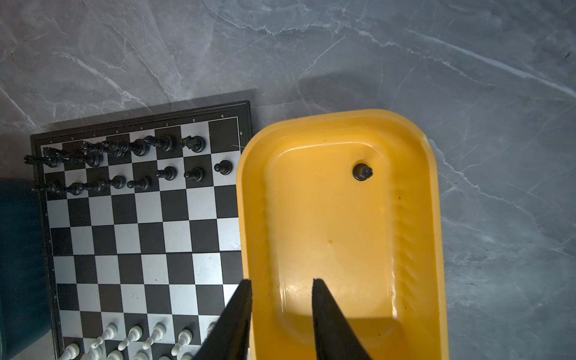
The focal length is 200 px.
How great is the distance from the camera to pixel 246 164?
184 millimetres

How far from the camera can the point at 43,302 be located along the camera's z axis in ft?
0.93

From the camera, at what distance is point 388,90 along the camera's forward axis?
0.720 feet

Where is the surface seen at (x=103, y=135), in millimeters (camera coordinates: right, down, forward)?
(-227, -47, 259)

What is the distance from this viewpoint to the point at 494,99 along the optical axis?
0.20m

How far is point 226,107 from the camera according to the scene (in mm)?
228

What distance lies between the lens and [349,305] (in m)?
0.23

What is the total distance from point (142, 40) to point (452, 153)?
395 millimetres

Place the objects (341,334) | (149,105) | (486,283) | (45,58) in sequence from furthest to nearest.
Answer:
(45,58) → (149,105) → (486,283) → (341,334)

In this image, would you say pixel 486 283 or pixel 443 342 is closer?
pixel 443 342

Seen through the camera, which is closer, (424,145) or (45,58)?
(424,145)

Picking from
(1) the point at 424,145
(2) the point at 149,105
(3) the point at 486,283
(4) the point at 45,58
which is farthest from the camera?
(4) the point at 45,58

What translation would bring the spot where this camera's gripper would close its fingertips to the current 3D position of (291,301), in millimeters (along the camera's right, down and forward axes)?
(13, 92, 147)

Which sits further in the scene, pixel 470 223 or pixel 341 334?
pixel 470 223

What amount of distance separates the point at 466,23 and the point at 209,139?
0.29 m

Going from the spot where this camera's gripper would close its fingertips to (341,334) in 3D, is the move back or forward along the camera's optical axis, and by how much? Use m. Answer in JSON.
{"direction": "back", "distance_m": 0.032}

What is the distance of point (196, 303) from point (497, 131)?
372 millimetres

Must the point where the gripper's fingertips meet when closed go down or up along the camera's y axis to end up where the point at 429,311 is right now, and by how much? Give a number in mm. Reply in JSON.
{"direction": "down", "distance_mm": 57}

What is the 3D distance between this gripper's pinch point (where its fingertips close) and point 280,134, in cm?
12.8

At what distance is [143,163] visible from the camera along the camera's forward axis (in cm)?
25.0

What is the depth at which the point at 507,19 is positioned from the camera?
0.655 feet

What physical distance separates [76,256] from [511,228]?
0.52 metres

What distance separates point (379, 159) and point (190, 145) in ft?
0.67

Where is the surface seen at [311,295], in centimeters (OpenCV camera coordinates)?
(3.5, 13.3, 23.7)

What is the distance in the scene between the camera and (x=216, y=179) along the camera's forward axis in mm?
235

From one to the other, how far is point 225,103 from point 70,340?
37.5cm

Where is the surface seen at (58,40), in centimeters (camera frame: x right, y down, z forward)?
(-32.1, -18.0, 29.1)
